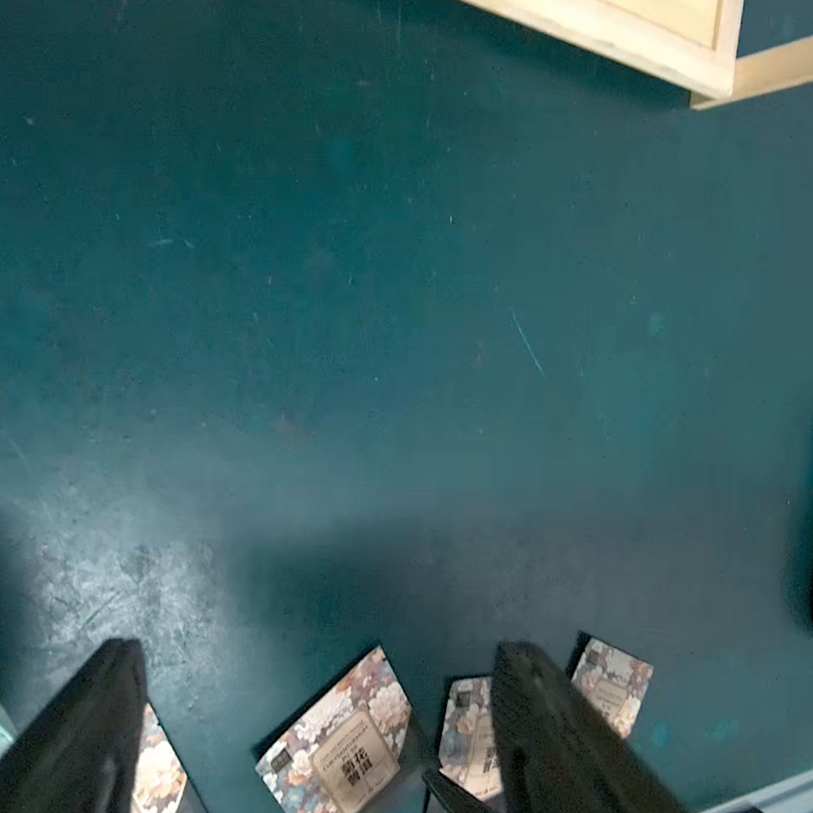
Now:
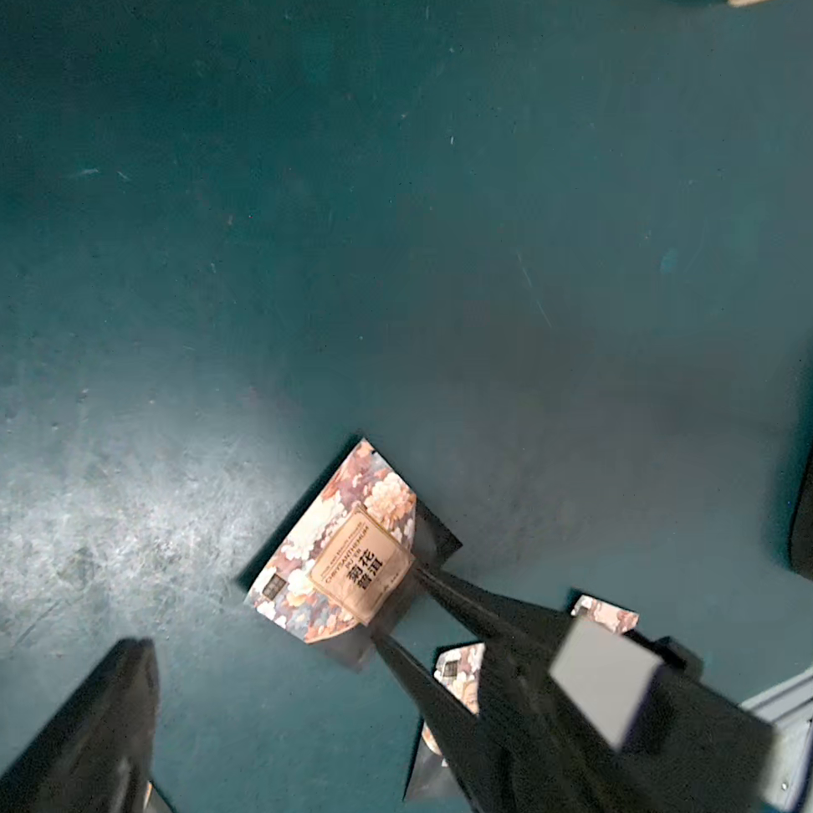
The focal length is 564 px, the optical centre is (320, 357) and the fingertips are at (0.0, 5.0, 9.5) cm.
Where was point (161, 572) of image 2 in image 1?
[203, 574]
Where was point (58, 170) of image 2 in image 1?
[143, 240]
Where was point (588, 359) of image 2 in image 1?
[584, 410]
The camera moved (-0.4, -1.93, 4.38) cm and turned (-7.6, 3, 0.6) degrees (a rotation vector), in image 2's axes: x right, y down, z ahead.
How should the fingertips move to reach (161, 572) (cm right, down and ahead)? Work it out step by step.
In image 1: (203, 574)
Lens distortion: small
Corrected for the turn = (203, 574) rotated by (7.6, -3, -0.6) degrees = (179, 495)
Disparity in y = 495 - 572 = -77 px
Pixels from centre = 495 - 357 = 138 px
Depth = (focal length · move down - pixels from centre · move ahead) / disparity = (564 · (-1.93) - 138 · 4.38) / (-77) = (-1088.52 - 604.44) / (-77) = -1692.96 / (-77) = 22.0 cm
Right of the camera ≈ -6.2 cm
Down from the camera ≈ 7.8 cm
From the fingertips = (right, down, depth) - fingertips = (-6.2, 7.8, 22.0) - (0.0, 5.0, 9.5) = (-6.2, 2.8, 12.5) cm
Between the fingers? no
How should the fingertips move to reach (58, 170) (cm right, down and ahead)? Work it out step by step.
In image 1: (143, 240)
Lens distortion: small
Corrected for the turn = (143, 240) rotated by (7.6, -3, -0.6) degrees = (101, 158)
Disparity in x = 101 - 58 = 43 px
Pixels from centre = 101 - 320 = -219 px
Depth = (focal length · move right - pixels from centre · move ahead) / disparity = (564 · (-0.4) - (-219) · 4.38) / 43 = (-225.6 - (-959.22)) / 43 = 733.62 / 43 = 17.1 cm
Right of the camera ≈ -7.9 cm
Down from the camera ≈ -5.3 cm
From the fingertips = (right, down, depth) - fingertips = (-7.9, -5.3, 17.1) - (0.0, 5.0, 9.5) = (-7.9, -10.3, 7.6) cm
Between the fingers? no
